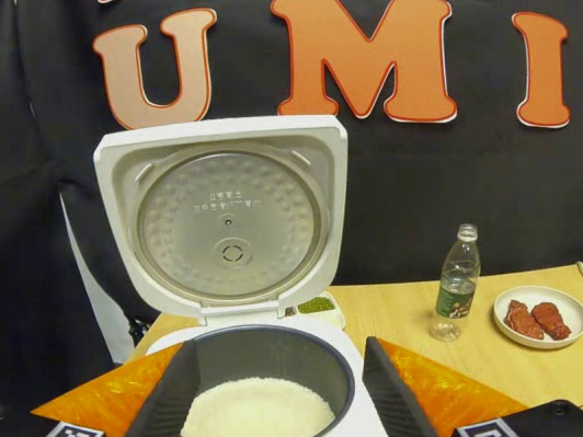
(1) Could you work out the distance between the spot at pixel (x=424, y=401) and the spot at pixel (x=18, y=9)?
A: 4.161 metres
B: 2.713 metres
C: 1.769 metres
D: 1.154 metres
Solution: D
(2) Kindly provide the distance between the spot at pixel (x=305, y=206) and the spot at pixel (x=561, y=219).
A: 0.686 metres
B: 0.143 metres
C: 0.407 metres
D: 0.241 metres
Solution: A
(3) distance from the spot at pixel (x=228, y=19) to the spot at pixel (x=258, y=65)?
A: 0.129 metres
B: 0.196 metres
Solution: A
(4) Can you tell how far the spot at pixel (x=561, y=219) is from the camera?
A: 0.638 metres
B: 0.438 metres
Solution: A
(5) Is the spot at pixel (x=18, y=9) more than 0.2 metres from where the picture was taken?
A: No
B: Yes
Solution: B
